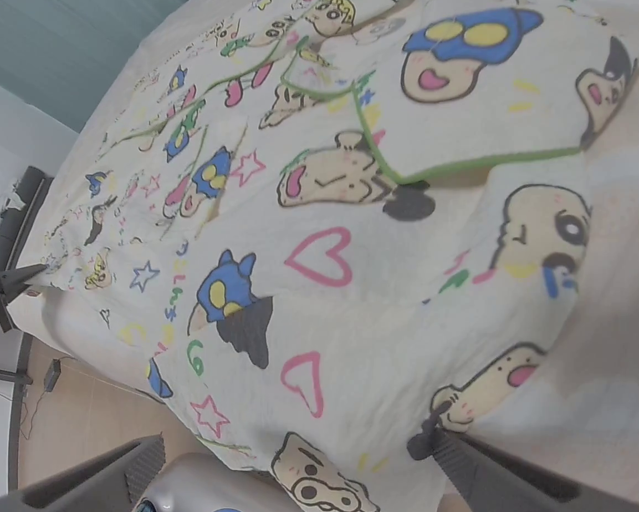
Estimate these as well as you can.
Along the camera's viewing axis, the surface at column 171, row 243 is 0.163m out.
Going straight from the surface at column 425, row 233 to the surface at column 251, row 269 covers 0.066m.
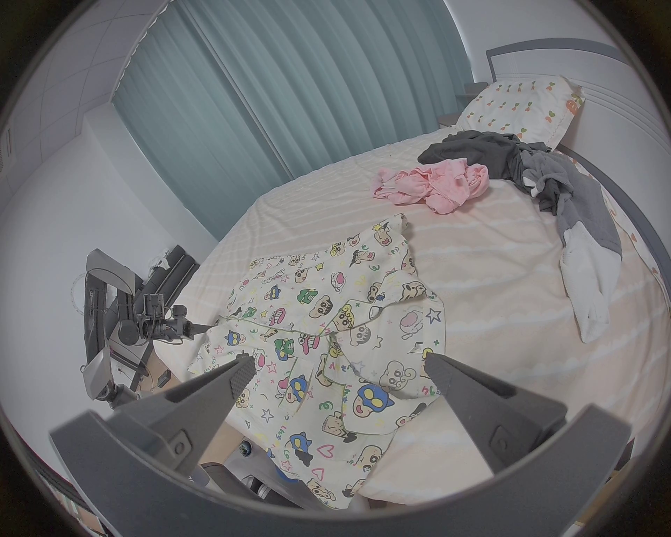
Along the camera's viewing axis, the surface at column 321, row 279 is 0.422m out.
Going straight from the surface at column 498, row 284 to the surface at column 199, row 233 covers 2.916m.
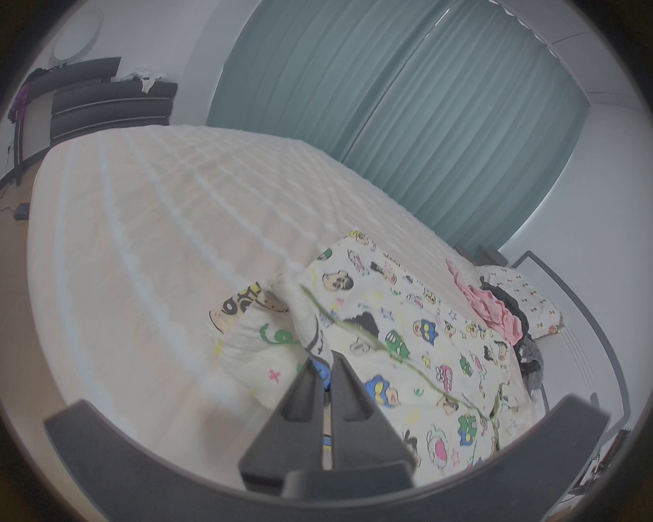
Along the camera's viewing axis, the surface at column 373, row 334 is 0.192m out.
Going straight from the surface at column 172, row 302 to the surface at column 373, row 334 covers 0.206m.
